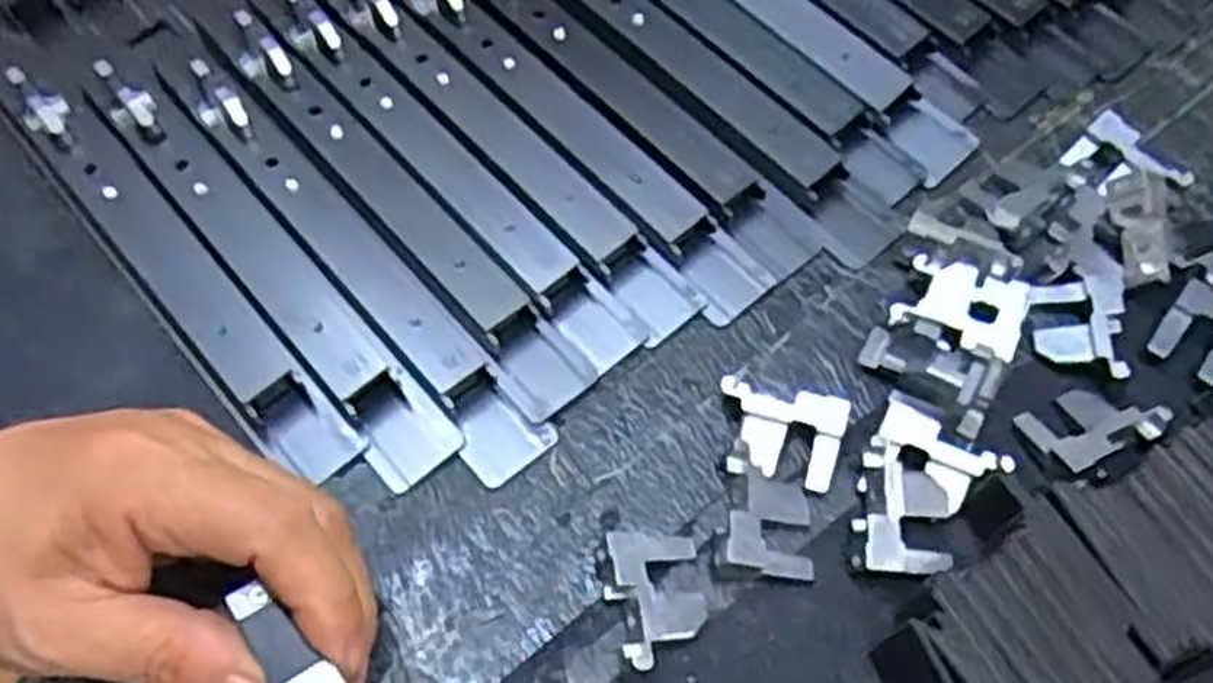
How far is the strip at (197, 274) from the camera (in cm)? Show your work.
Endpoints: (3, 66), (336, 473)
Physical size ≈ 15.9 cm
Size in the image = √((336 - 3)² + (473 - 66)²) = 526 px
Focal length ≈ 1080 px
Depth = focal length · physical size / size in the image = 1080 · 15.9 / 526 = 32.6 cm
